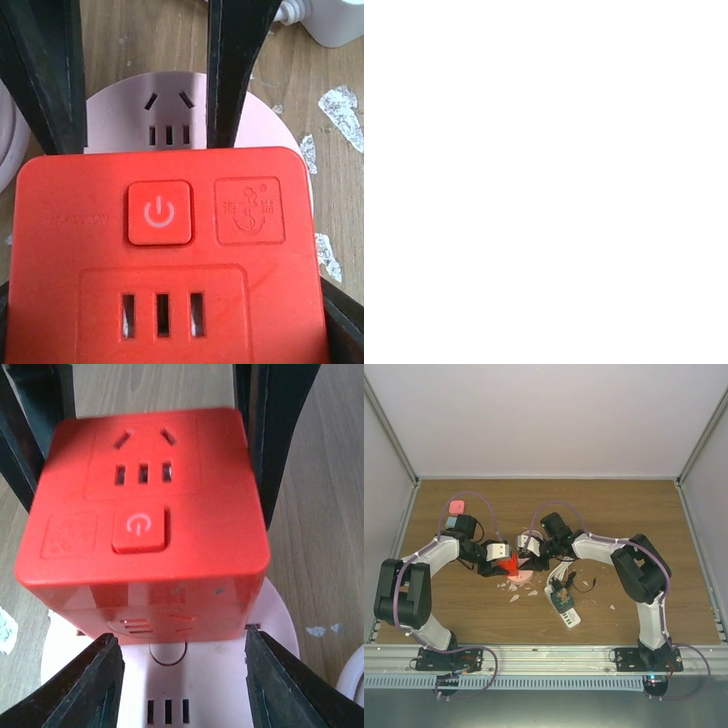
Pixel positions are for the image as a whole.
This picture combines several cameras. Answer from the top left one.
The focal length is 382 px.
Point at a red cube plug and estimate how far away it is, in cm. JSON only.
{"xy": [163, 262], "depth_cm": 7.1}
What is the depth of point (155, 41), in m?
0.200
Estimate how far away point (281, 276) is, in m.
0.069
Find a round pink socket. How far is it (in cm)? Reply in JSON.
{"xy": [168, 107], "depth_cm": 15.3}
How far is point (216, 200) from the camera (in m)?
0.073
